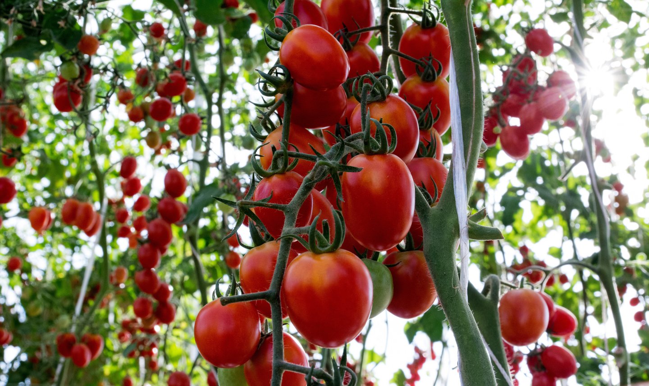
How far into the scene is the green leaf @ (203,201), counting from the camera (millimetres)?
798 mm
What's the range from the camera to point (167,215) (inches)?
38.9 in
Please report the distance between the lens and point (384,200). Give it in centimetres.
31.9 cm
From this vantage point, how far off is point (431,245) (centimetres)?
32.3 cm
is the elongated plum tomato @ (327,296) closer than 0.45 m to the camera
Yep
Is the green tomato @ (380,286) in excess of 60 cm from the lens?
Nope
